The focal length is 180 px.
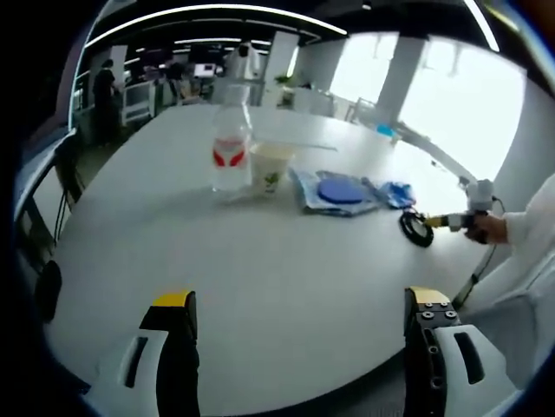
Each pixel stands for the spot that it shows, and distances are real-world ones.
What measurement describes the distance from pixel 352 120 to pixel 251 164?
1.826 m

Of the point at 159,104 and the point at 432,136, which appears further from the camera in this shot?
the point at 159,104

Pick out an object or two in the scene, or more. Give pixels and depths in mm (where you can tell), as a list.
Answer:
- clear bottle (231, 156)
- wipes pack (341, 191): 366 mm
- paper cup (270, 168): 267 mm

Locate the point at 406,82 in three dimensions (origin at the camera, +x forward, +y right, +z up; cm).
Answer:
(192.9, 172.8, 201.7)

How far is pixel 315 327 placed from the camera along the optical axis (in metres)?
0.170

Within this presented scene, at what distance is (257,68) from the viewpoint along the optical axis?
6.377 feet

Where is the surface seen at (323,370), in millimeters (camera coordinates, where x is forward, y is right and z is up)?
(133, 28, -156)

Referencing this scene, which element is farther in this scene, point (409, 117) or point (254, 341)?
point (409, 117)

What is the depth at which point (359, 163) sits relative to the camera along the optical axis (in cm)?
55.8

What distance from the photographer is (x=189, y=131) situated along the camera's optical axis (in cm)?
48.7

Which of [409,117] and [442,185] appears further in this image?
[409,117]

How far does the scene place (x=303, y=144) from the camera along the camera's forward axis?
0.563 metres

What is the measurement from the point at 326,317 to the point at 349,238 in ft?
0.456

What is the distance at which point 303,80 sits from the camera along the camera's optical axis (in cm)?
454.4

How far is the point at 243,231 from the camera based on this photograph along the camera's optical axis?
24.8 centimetres

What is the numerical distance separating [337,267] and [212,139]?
46.4 centimetres

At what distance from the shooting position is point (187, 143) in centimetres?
41.5

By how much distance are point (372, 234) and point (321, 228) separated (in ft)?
0.323
